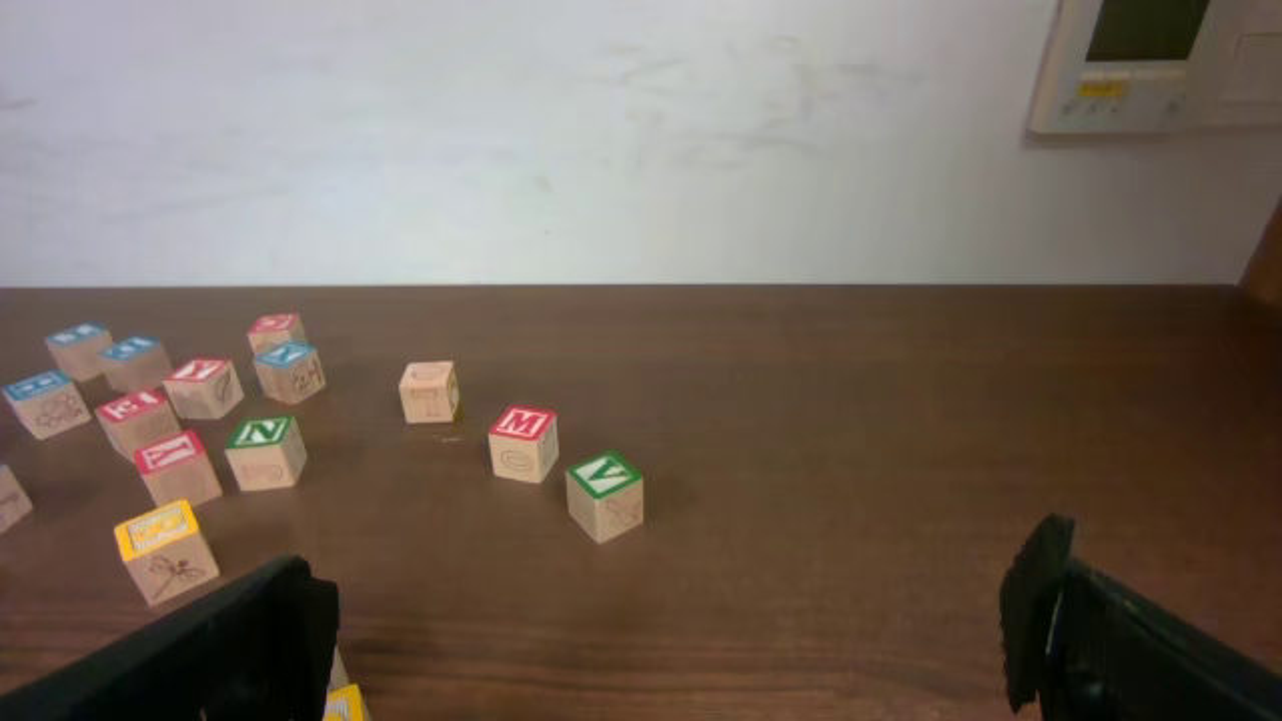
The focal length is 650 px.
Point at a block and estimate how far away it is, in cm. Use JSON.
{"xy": [167, 557], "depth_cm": 30.1}
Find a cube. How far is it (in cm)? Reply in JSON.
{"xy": [47, 401], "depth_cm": 41.8}
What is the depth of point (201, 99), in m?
0.555
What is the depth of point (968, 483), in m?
0.373
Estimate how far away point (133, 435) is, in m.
0.393
